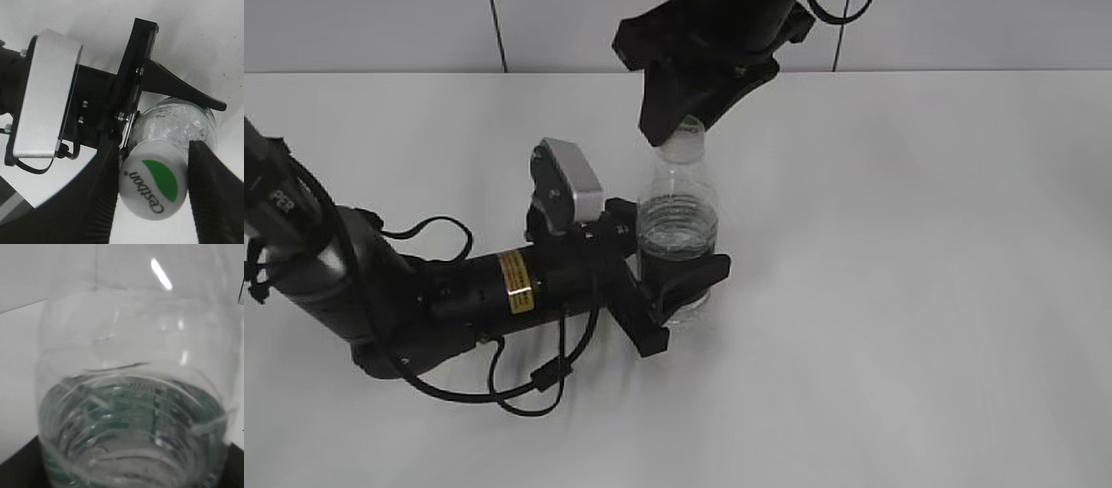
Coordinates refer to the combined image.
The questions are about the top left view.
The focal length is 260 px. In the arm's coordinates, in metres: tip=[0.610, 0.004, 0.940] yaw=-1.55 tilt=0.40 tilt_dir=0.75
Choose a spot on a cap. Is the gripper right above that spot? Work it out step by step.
Cap: pixel (153, 187)
Where the gripper would land: (154, 161)
Error right in the image ≈ 0.004 m
Error up in the image ≈ -0.005 m
Image right, in the arm's axes = (cos(yaw), sin(yaw)) = (cos(-1.55), sin(-1.55)) = (0.021, -1.000)
Image up, in the arm's axes = (-sin(yaw), cos(yaw)) = (1.000, 0.021)
Move = error right * image right + error up * image up = 0.004 * (0.021, -1.000) + (-0.005) * (1.000, 0.021) = (-0.005, -0.004) m
Target = tip + move = (0.610, 0.004) + (-0.005, -0.004) = (0.605, 0.000) m
Distance to move = sqrt((-0.005)^2 + (-0.004)^2) = 0.006 m
Lined up (within 0.02 m)? 0.006 < 0.02, so yes
